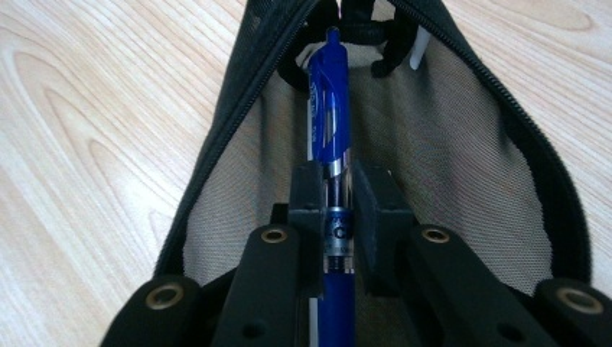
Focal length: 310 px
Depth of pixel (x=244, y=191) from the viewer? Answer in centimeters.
15.7 cm.
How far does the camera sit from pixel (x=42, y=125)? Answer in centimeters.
18.2 cm.
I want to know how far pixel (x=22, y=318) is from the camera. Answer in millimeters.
155 mm.
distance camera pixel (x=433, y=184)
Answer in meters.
0.147 m.
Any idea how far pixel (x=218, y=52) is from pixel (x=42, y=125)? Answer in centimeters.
11.2 cm.
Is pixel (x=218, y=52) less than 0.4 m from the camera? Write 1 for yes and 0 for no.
1
